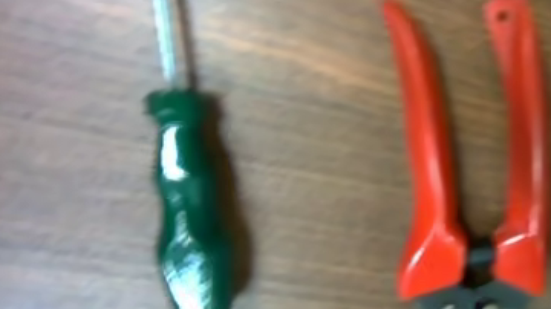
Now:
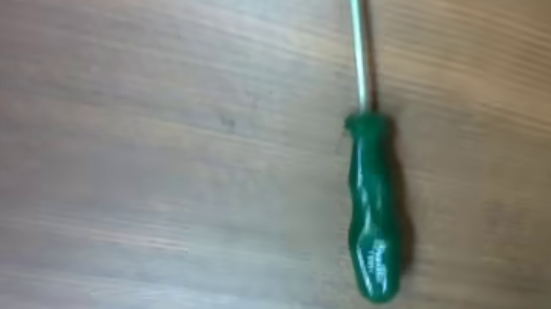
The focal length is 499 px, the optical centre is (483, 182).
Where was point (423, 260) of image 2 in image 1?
[265, 275]
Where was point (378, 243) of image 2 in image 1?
[195, 256]
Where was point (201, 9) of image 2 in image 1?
out of view
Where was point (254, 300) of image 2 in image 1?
out of view
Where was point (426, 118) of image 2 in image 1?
[262, 101]
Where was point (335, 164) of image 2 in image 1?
[146, 157]
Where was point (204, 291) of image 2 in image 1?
out of view
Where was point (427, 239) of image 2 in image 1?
[271, 248]
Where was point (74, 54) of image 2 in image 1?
out of view
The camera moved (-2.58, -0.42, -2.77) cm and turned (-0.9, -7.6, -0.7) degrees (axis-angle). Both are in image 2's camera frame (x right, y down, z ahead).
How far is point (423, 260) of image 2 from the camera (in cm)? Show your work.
Same point in image 1: (265, 275)
Lens distortion: small
Corrected for the turn = (265, 275) rotated by (0.9, 7.6, 0.7) degrees = (339, 261)
Disparity in x = 339 - 423 = -84 px
Pixels from centre = 339 - 483 = -144 px
Depth = (focal length * move right - pixels from centre * move ahead) / disparity = (499 * (-2.58) - (-144) * (-2.77)) / (-84) = (-1287.42 - 398.88) / (-84) = -1686.3 / (-84) = 20.1 cm
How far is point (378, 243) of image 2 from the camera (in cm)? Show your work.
Same point in image 1: (195, 256)
Lens distortion: small
Corrected for the turn = (195, 256) rotated by (0.9, 7.6, 0.7) degrees = (277, 241)
Disparity in x = 277 - 378 = -101 px
Pixels from centre = 277 - 483 = -206 px
Depth = (focal length * move right - pixels from centre * move ahead) / disparity = (499 * (-2.58) - (-206) * (-2.77)) / (-101) = (-1287.42 - 570.62) / (-101) = -1858.04 / (-101) = 18.4 cm
